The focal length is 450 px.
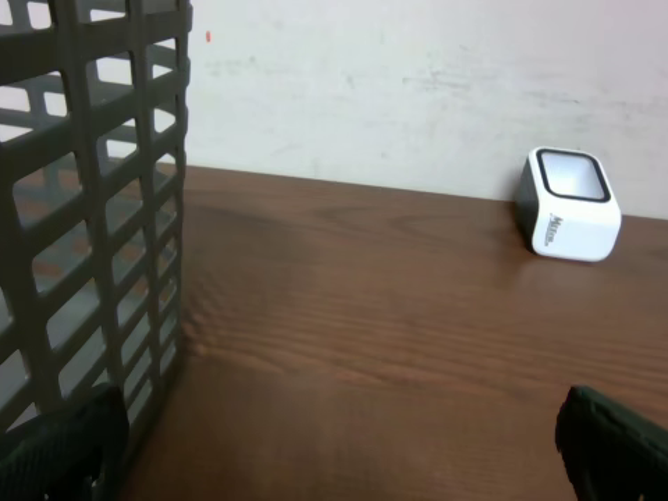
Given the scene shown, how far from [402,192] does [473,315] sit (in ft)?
0.82

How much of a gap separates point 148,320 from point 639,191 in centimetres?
63.8

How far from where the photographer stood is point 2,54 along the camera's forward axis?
10.0cm

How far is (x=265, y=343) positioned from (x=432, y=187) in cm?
36.0

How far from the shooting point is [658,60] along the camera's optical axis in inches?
20.12

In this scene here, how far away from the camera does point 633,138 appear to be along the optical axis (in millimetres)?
561

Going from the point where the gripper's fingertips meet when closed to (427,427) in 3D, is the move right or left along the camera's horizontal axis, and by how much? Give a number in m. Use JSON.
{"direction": "right", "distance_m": 0.061}

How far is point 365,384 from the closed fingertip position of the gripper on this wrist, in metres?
0.23

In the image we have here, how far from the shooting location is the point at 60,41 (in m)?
0.12

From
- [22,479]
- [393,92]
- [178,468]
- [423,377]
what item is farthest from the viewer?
[393,92]

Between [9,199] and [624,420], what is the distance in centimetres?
13.9

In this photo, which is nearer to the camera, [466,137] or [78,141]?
[78,141]

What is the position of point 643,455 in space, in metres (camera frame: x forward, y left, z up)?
(0.070, -0.049, -0.032)

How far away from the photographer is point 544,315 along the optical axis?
405mm

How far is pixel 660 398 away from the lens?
0.33m

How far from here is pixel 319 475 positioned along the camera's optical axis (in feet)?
0.84

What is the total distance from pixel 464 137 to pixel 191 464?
1.576 ft

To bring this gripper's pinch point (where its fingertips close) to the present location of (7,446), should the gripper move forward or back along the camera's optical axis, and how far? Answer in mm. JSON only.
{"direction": "back", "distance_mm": 27}

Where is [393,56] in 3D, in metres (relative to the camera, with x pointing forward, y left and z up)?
(0.526, -0.069, 0.227)

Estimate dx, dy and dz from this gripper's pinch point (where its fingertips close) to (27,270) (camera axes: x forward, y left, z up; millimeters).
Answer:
(26, 82, 28)

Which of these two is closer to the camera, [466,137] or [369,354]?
[369,354]

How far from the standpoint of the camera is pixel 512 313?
403 millimetres

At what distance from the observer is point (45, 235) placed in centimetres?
12.6

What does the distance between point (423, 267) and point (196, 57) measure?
0.37m

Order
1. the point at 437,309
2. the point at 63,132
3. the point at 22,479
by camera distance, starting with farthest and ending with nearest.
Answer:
the point at 437,309, the point at 63,132, the point at 22,479

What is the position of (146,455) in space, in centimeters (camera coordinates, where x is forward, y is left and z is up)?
(25.5, 10.6, -11.6)
